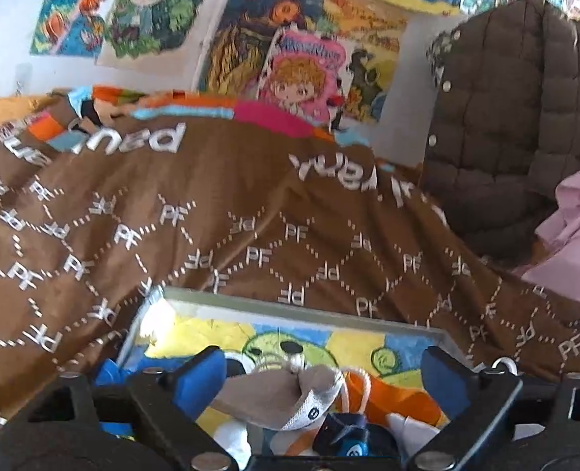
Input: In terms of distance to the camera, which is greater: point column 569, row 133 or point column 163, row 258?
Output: Point column 569, row 133
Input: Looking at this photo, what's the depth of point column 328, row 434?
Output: 8.7 in
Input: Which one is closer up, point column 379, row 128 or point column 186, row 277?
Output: Point column 186, row 277
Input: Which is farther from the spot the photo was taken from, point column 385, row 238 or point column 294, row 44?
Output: Point column 294, row 44
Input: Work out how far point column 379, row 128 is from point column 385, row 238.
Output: 24.3 in
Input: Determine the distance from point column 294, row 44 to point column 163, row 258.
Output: 30.3 in
